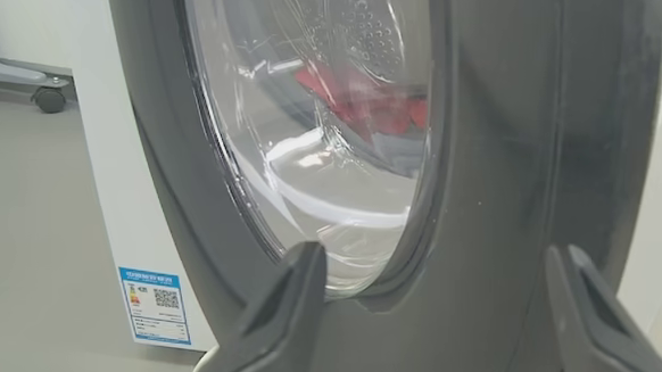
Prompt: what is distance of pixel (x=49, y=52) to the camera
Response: About 106.4 centimetres from the camera.

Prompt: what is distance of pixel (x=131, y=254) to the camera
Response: About 53.5 centimetres from the camera.

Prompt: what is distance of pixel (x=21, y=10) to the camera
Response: About 102.9 centimetres from the camera.

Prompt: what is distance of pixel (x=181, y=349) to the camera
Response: About 60.2 centimetres from the camera.

